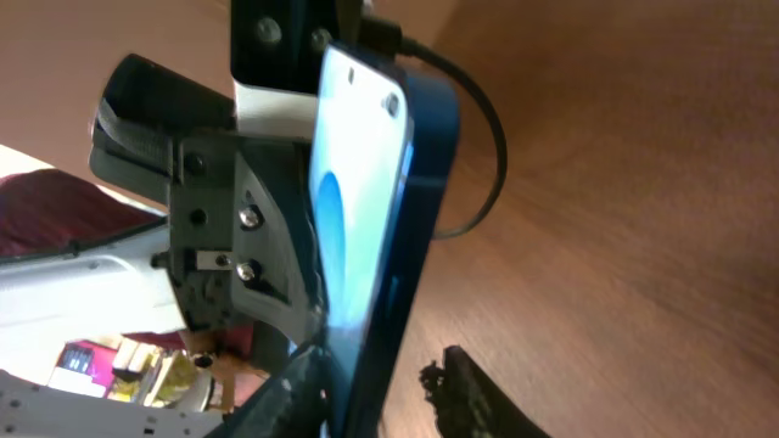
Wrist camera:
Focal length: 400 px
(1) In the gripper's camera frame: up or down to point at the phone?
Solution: Up
